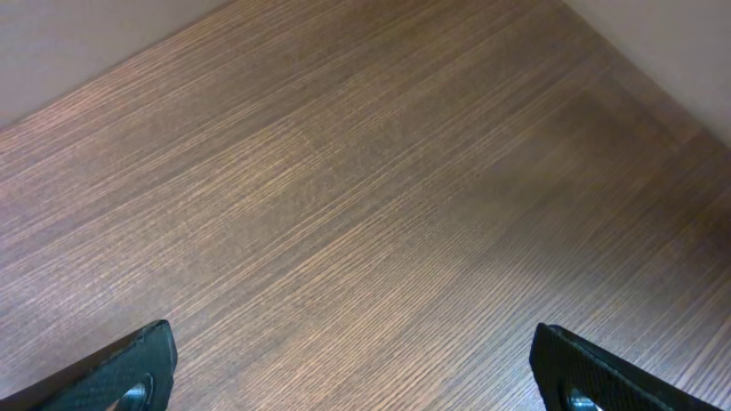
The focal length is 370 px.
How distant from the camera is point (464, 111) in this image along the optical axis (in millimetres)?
352

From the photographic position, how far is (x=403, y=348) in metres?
0.28

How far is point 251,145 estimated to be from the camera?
325mm

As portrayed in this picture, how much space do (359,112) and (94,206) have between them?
236 mm

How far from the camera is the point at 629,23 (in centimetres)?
37.1

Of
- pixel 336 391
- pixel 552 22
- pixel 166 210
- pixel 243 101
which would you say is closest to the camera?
pixel 336 391

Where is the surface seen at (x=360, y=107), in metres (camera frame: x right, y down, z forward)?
(-0.002, -0.089, 0.344)

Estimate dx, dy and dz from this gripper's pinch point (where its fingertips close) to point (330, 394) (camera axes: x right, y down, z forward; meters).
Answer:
(-0.023, 0.105, 0.177)

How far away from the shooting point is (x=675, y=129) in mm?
362

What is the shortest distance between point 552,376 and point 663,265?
0.32m

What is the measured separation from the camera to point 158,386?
3.37 inches

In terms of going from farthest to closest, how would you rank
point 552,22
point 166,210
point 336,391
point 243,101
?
point 552,22 > point 243,101 > point 166,210 > point 336,391

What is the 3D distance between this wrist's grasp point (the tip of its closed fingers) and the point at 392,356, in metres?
0.21

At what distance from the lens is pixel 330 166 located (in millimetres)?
325

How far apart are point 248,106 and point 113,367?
29.7 cm

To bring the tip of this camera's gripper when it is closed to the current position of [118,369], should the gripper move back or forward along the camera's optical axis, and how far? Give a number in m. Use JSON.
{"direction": "back", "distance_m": 0.023}

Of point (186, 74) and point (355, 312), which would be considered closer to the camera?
point (355, 312)

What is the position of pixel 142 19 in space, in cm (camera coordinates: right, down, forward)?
(-19.2, -16.1, 31.9)

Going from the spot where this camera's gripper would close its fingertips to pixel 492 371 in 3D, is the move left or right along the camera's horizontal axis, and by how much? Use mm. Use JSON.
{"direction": "right", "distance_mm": 101}

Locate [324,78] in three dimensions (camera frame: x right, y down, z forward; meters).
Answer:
(-0.035, -0.119, 0.351)

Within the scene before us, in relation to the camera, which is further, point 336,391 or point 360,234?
point 360,234

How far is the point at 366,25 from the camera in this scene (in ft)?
1.22

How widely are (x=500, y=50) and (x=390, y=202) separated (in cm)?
20.3

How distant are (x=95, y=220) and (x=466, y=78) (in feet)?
1.16

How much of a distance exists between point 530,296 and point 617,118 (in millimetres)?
205

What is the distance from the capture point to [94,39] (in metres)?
0.30

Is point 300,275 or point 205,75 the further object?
point 205,75
